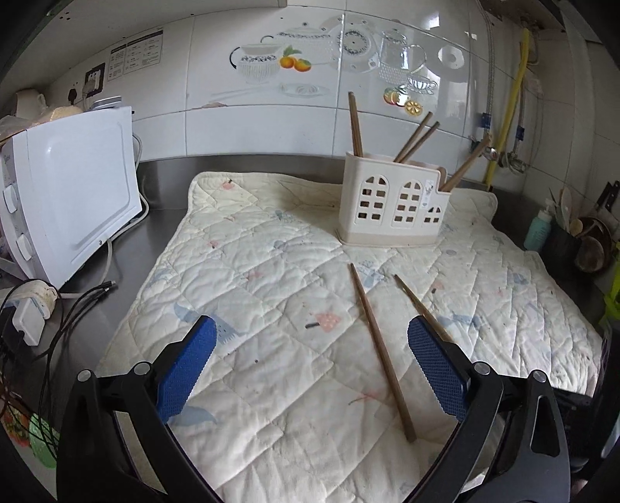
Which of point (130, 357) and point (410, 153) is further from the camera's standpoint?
point (410, 153)

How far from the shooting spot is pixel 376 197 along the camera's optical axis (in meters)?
0.346

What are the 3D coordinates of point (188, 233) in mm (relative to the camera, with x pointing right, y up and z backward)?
(-216, 30, -377)

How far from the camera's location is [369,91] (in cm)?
41.7

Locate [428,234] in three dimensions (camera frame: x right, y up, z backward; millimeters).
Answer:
(210, 29, -398)

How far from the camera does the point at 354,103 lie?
0.257 meters

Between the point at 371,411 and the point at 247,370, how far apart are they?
11.0cm

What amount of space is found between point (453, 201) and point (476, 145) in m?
0.174

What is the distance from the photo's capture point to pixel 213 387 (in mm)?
162

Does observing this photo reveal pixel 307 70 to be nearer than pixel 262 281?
No

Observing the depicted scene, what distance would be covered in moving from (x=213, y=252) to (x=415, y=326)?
0.997 ft

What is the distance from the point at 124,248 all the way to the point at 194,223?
149 mm

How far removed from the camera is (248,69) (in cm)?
37.4

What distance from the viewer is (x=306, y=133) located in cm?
46.2

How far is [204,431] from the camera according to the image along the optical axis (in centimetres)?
12.6

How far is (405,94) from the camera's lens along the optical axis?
41.9cm

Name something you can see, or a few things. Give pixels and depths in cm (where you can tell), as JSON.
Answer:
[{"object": "white utensil holder", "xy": [391, 205], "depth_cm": 35.4}, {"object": "dark utensil pot", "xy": [560, 248]}, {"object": "white appliance", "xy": [74, 194]}, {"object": "held chopstick", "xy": [414, 302], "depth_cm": 27.4}, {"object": "teal bottle", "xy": [538, 228]}, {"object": "mat", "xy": [252, 271], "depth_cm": 30.3}]

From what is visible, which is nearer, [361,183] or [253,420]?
[253,420]
